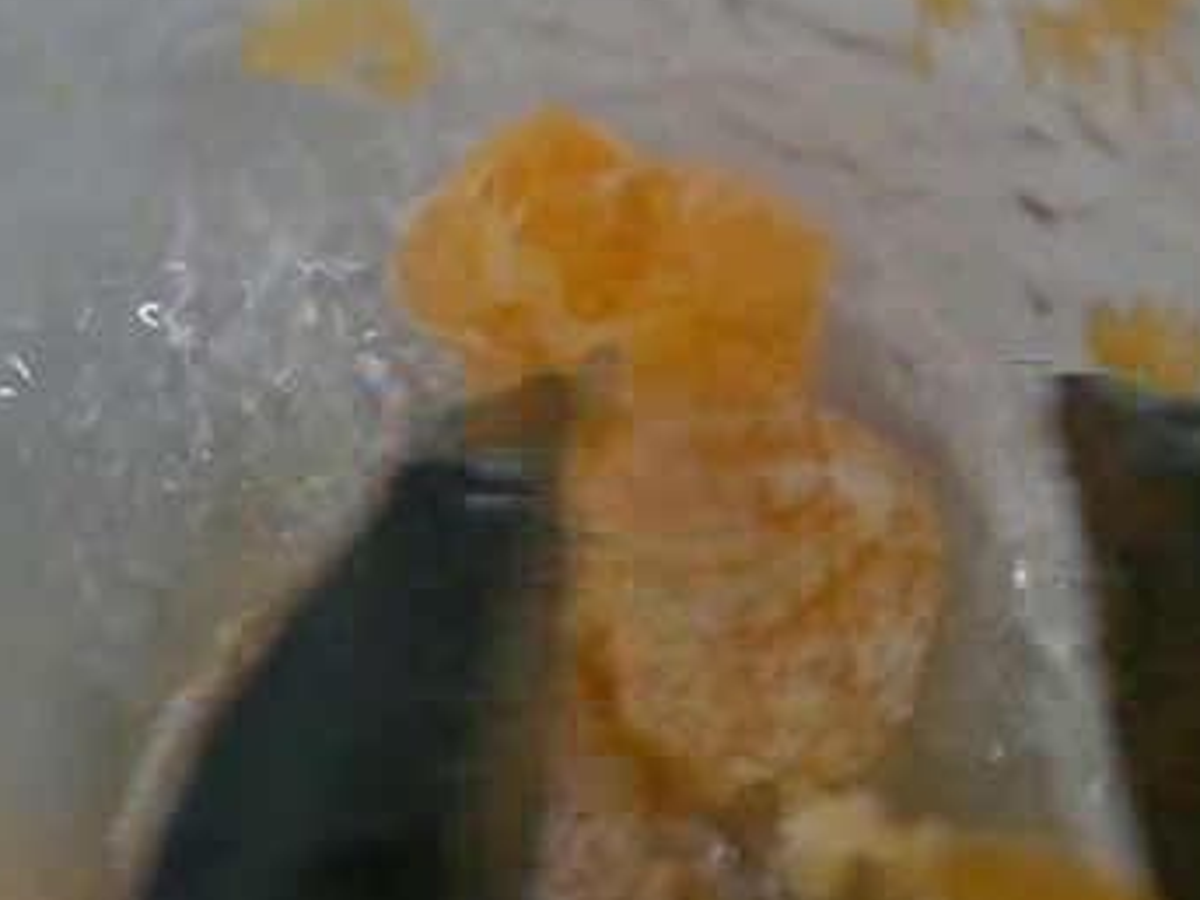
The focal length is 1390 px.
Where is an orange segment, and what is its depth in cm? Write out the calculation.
Pixel: (764, 572)
Endpoints: (752, 411), (765, 782)
Span in the image = sqrt((765 - 752)^2 + (782 - 411)^2) = 371 px
Physical span ≈ 3.7 cm
Distance from the camera = focal length * physical span / span in the image = 1390 * 3.7 / 371 = 13.9 cm
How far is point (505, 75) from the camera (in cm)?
16.4
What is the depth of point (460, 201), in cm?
15.1
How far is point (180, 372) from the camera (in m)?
0.153
